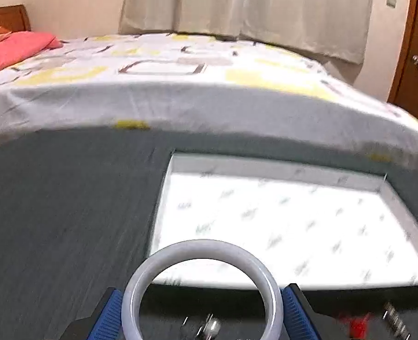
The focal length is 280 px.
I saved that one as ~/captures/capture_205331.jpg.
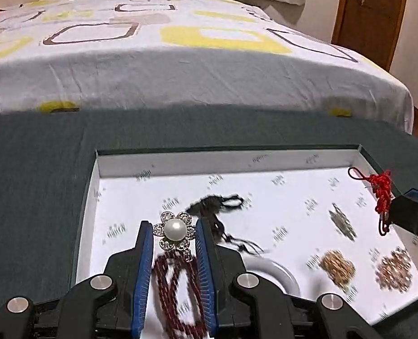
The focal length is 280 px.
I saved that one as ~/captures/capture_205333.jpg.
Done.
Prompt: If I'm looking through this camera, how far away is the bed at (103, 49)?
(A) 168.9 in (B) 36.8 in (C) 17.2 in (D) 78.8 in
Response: (C) 17.2 in

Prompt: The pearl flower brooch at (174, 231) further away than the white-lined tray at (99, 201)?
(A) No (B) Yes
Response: (A) No

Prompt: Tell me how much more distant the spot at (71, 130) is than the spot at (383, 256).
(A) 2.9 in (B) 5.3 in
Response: (B) 5.3 in

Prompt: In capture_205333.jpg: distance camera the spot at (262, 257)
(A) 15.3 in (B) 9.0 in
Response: (B) 9.0 in

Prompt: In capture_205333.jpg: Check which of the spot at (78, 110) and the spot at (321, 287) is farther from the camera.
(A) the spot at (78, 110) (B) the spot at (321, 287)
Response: (A) the spot at (78, 110)

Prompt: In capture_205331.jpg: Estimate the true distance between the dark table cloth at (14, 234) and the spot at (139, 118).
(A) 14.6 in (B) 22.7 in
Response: (A) 14.6 in

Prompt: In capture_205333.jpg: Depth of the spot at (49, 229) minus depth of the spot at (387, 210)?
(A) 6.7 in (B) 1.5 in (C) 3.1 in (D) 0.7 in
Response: (C) 3.1 in

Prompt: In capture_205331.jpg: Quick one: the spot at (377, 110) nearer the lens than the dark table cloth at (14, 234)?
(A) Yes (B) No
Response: (B) No

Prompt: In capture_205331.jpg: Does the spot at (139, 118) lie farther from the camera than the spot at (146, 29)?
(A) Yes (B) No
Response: (B) No

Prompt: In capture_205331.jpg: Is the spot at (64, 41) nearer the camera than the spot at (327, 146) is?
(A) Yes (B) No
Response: (B) No

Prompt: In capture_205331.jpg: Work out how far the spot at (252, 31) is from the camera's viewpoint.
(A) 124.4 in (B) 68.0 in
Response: (B) 68.0 in

